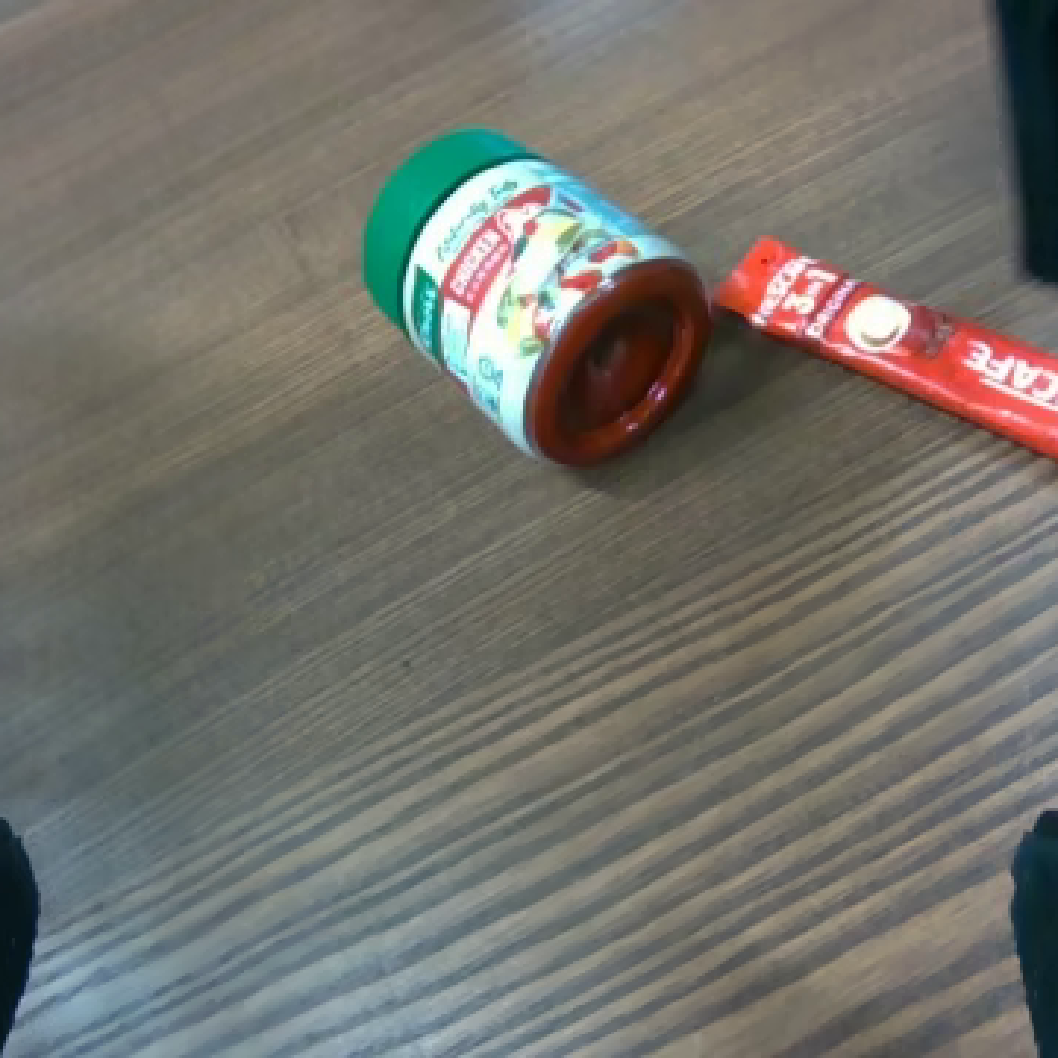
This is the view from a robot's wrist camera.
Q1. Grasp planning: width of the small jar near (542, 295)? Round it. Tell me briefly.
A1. I'd estimate 0.06 metres.

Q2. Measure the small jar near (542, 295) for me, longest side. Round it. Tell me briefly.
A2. around 0.10 metres

